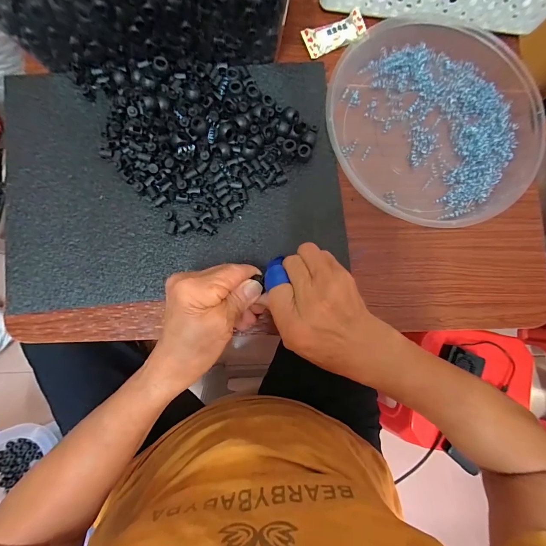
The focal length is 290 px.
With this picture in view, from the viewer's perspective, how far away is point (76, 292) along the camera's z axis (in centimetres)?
29.3

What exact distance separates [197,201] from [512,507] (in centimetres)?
38.5

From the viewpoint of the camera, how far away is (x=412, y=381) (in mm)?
235

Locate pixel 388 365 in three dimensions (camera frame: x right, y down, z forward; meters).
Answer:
(0.094, 0.075, 0.233)

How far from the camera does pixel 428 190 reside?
330 millimetres

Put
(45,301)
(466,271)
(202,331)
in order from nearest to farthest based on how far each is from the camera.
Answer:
(202,331) < (45,301) < (466,271)

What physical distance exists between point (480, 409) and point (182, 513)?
0.259 meters

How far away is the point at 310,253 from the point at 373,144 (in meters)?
0.186

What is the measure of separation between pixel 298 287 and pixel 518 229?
28.9 cm

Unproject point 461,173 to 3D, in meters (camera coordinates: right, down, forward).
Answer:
(0.213, -0.113, 0.328)

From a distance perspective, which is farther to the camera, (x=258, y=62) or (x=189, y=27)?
(x=258, y=62)

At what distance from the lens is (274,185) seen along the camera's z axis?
31.6cm

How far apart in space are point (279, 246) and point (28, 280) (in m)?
0.244

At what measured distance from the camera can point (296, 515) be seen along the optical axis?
0.224 meters

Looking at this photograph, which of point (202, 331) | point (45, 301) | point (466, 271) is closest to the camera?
point (202, 331)

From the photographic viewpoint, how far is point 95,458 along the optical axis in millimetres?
232

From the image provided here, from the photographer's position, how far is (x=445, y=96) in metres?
0.344

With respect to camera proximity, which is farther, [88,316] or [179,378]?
[88,316]

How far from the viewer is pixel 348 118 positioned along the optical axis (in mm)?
343

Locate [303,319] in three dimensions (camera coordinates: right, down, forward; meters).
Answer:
(0.022, 0.033, 0.209)

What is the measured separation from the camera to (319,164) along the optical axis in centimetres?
32.2

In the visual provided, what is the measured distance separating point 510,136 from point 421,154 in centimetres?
10.6

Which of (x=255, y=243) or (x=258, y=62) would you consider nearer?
(x=255, y=243)
